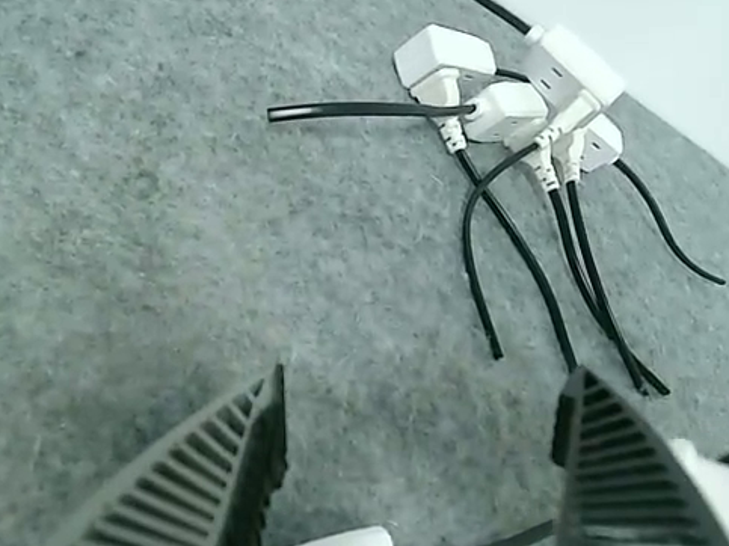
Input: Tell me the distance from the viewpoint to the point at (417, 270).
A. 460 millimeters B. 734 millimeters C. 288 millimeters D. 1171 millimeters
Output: C
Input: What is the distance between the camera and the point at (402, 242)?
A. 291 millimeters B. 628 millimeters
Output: A
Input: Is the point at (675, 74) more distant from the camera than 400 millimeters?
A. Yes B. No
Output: A
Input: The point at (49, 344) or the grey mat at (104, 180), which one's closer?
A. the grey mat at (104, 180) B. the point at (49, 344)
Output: B
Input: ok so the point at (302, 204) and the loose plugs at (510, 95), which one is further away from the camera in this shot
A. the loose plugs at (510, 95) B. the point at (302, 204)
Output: A
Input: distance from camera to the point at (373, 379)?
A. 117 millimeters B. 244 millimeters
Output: B
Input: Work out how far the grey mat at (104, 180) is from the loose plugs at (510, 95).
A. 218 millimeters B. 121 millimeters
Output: A
